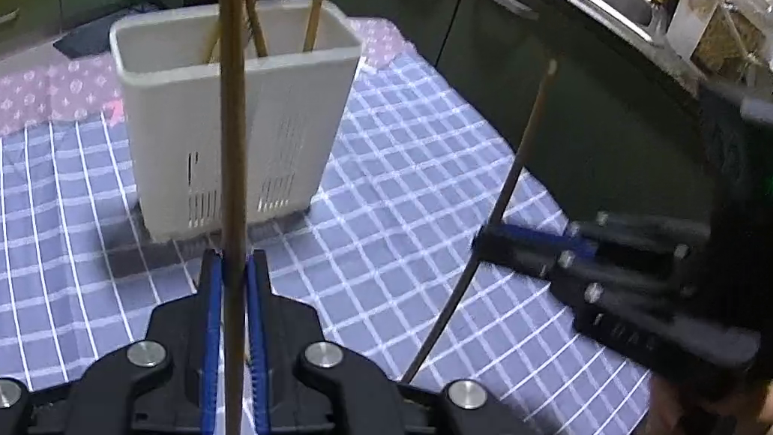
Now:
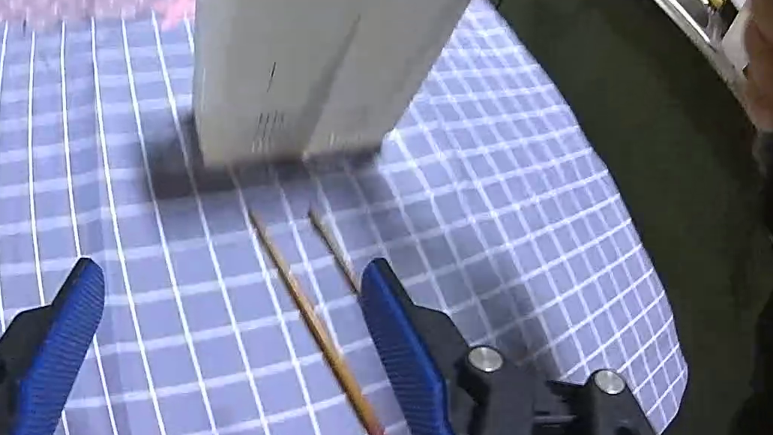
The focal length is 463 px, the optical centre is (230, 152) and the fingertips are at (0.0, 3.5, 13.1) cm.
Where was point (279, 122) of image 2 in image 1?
[208, 201]
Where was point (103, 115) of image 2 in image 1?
[64, 208]
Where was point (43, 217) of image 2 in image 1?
[21, 298]
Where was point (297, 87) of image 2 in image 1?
[216, 172]
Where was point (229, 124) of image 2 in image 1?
[165, 209]
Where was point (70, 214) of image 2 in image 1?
[43, 294]
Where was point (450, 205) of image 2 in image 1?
[380, 252]
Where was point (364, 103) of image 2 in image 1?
[285, 174]
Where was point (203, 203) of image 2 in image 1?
[153, 276]
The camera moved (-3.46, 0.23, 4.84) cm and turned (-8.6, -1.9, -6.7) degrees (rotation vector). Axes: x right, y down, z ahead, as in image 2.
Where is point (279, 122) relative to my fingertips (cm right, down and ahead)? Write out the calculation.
In image 1: (208, 201)
Lens distortion: small
Without the rotation = (208, 201) rotated by (8.6, 1.9, 6.7) degrees = (222, 129)
Disparity in x = 222 - 279 = -57 px
Pixels from centre = 222 - 230 = -8 px
Depth = (focal length * move right - pixels from centre * move ahead) / disparity = (463 * (-3.46) - (-8) * 4.84) / (-57) = (-1601.98 - (-38.72)) / (-57) = -1563.26 / (-57) = 27.4 cm
Right of the camera = (x - centre x) * depth / focal length = (279 - 230) * 27.4 / 463 = 2.9 cm
Down from the camera = (y - centre y) * depth / focal length = (122 - 152) * 27.4 / 463 = -1.8 cm
Offset = (right, down, depth) - fingertips = (2.9, -1.8, 27.4) - (0.0, 3.5, 13.1) = (2.9, -5.3, 14.3) cm
Would the fingertips close on that exact spot? no
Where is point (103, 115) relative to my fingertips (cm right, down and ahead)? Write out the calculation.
In image 1: (64, 208)
Lens distortion: too large to triangulate
Depth by eye: about 31.5 cm
Right of the camera: about -9.0 cm
Down from the camera: about -2.6 cm
Offset = (right, down, depth) - fingertips = (-9.0, -2.6, 31.5) - (0.0, 3.5, 13.1) = (-9.0, -6.1, 18.4) cm
Would the fingertips close on that exact spot? no
